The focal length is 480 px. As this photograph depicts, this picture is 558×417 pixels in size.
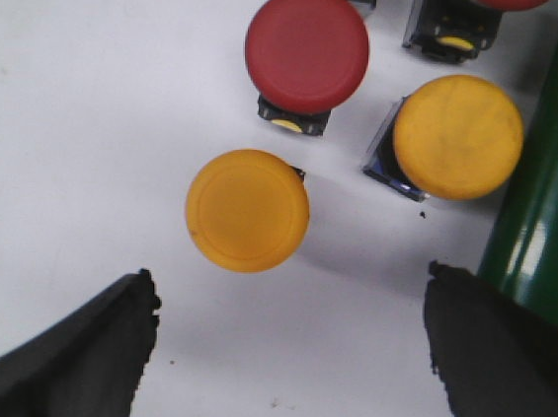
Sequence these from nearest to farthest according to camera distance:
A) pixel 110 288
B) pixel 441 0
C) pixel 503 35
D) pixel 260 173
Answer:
pixel 110 288 < pixel 260 173 < pixel 441 0 < pixel 503 35

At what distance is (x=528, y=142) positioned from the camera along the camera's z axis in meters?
0.159

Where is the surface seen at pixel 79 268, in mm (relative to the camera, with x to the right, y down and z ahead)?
(-92, 28, 229)

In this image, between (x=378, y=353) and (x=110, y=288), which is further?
(x=378, y=353)

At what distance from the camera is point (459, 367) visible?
0.339 feet

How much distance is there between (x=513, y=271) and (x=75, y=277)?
0.185 m

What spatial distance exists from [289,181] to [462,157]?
0.172 feet

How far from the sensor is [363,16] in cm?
21.2

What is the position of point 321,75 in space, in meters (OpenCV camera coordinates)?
(0.013, -0.041, 0.146)

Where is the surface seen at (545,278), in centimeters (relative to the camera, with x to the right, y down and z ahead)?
(8.4, 2.2, 15.3)

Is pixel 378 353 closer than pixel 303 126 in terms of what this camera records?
No

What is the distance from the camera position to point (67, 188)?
0.227 m

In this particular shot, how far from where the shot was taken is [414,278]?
0.734 feet

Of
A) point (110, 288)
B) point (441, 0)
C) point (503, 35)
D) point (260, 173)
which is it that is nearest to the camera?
point (110, 288)

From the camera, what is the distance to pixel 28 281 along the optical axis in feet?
0.755

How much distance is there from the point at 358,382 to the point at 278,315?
4.9 centimetres

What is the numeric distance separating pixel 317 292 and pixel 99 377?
14.4cm

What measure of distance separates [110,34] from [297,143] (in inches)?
3.93

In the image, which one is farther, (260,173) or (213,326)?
(213,326)

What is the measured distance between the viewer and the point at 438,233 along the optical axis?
0.222m

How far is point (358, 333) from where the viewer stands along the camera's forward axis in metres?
0.226

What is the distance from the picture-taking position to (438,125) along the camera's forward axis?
0.475 feet
